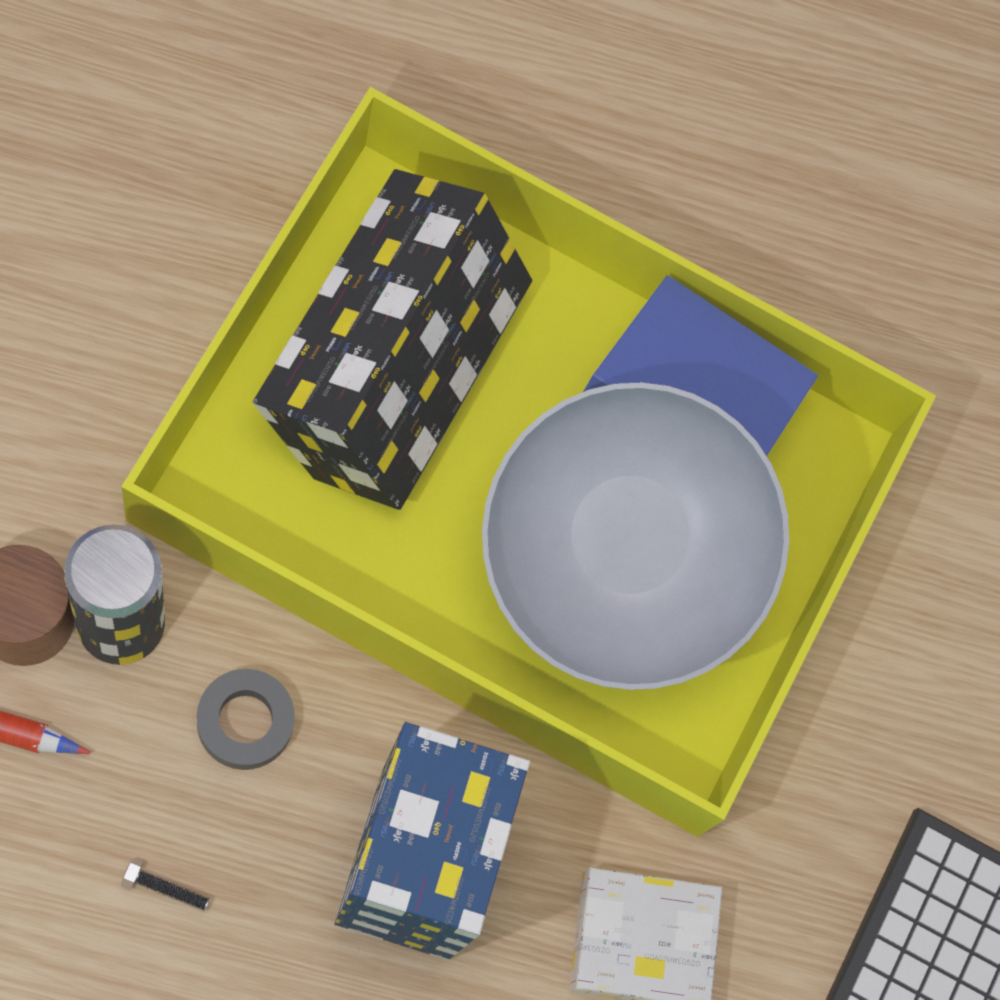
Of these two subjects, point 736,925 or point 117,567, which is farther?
point 736,925

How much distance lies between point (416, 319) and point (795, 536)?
0.291 metres

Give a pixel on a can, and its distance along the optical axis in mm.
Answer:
(116, 593), 1250 mm

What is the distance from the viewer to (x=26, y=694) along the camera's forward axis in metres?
1.362

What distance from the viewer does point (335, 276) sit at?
136.7 cm

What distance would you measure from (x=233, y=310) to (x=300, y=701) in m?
0.240

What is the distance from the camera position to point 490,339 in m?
1.415

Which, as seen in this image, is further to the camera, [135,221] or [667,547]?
[135,221]

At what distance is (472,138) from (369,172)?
7.4cm

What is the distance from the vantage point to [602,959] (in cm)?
133.4

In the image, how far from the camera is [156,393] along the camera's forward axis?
4.672ft

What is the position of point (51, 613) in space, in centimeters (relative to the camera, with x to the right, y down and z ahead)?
(-25.9, 6.5, 131.4)

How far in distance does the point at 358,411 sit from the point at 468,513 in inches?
5.48

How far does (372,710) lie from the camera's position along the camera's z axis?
138.6 cm

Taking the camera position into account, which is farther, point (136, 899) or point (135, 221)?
point (135, 221)

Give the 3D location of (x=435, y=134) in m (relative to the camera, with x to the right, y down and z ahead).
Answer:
(-0.040, -0.228, 1.420)

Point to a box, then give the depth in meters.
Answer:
(395, 338), 1.329 meters

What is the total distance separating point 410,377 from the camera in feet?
4.433

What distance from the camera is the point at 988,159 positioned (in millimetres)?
1543
